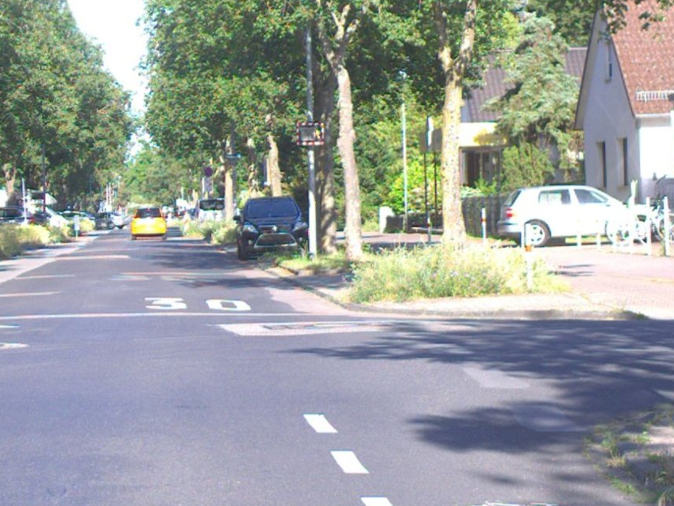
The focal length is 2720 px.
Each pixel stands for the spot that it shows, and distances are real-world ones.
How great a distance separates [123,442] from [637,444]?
2.90 meters

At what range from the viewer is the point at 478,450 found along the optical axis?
49.0ft

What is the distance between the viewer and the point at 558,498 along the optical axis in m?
13.2

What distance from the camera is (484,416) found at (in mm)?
16904

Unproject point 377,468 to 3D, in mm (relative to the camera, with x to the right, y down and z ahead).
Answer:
(210, 1102, 14092)

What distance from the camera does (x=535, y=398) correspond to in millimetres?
17992

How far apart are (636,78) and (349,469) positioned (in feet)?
193

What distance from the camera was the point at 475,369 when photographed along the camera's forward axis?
64.8 ft

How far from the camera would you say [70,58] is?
78.4 m

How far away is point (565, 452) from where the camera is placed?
15144 mm

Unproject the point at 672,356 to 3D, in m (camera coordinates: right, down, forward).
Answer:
(2.57, 0.79, 21.07)

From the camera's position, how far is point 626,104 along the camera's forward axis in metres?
74.3

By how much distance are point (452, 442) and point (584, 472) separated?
4.18 feet

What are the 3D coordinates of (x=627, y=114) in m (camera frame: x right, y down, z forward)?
(7.83, -3.72, 74.01)

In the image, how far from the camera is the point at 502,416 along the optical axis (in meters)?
16.9
